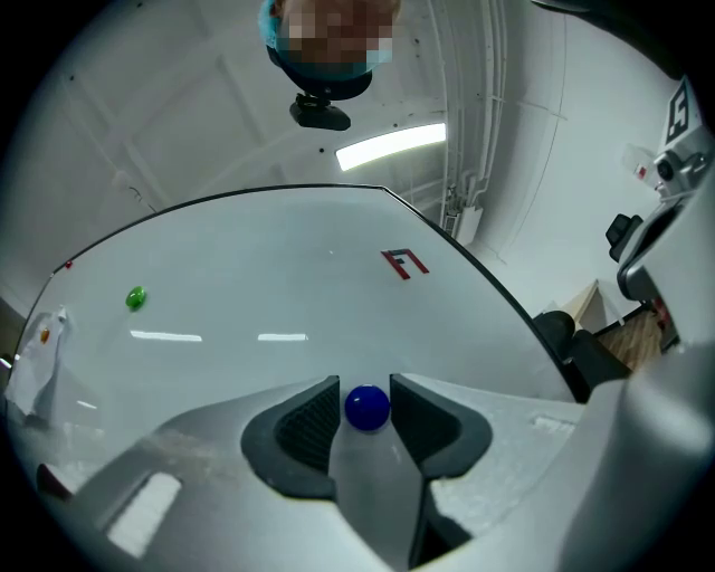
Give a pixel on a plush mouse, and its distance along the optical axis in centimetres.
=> I'd need a view that shows the plush mouse, and this one doesn't.
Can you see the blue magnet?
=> yes
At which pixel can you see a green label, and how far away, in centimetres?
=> I can't tell, because I don't see any green label.
